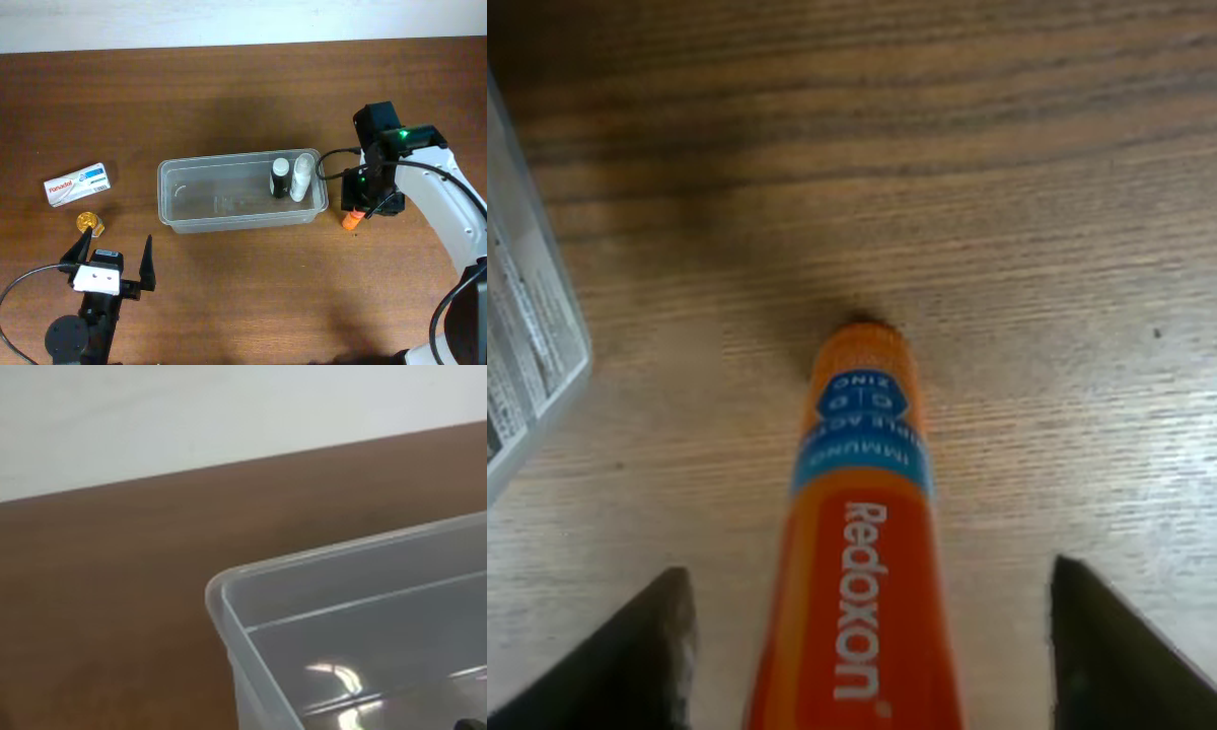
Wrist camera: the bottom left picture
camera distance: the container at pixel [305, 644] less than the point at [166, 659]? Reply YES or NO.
YES
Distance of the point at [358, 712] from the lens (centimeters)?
approximately 33.9 centimeters
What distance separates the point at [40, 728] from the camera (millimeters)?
approximately 331 millimeters
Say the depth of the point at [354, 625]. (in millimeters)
approximately 317 millimeters
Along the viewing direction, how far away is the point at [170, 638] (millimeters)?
approximately 398 millimeters
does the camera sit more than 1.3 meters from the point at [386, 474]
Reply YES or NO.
NO
